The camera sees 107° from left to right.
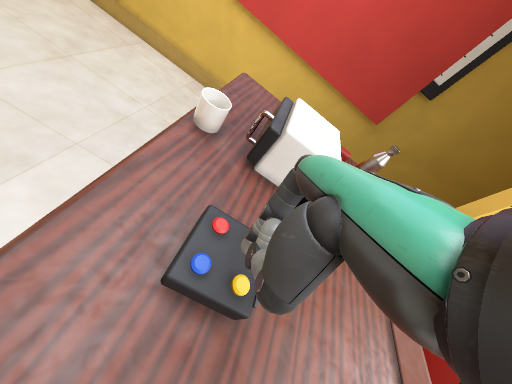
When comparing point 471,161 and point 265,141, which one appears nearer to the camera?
point 265,141

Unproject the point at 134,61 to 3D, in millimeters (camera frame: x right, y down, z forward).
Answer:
(-1111, -1194, 1749)

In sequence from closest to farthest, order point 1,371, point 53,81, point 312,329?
point 1,371 → point 312,329 → point 53,81

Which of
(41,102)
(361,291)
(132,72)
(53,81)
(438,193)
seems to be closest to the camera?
(361,291)

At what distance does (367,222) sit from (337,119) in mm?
2281

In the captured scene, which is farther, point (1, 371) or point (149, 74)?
point (149, 74)

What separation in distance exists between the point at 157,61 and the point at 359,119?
2.143 meters

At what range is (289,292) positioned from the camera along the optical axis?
0.105 metres

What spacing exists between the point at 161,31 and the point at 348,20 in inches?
69.80

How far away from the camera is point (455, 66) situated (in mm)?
1506

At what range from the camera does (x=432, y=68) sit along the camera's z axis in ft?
5.073

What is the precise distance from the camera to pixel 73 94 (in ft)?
4.179

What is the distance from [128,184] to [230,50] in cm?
204.6

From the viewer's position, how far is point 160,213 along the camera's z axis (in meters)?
0.393

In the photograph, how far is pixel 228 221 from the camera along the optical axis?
397 millimetres

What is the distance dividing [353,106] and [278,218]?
7.152 ft

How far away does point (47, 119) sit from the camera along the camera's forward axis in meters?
1.110

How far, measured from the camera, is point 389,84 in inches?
66.58

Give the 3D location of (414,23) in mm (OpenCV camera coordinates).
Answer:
(1171, -1244, 1412)

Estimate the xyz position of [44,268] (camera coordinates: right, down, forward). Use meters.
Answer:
(-0.299, 0.108, 0.270)

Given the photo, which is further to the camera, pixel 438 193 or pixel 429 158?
pixel 438 193

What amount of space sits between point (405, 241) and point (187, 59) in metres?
2.525

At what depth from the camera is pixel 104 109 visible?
1.336m
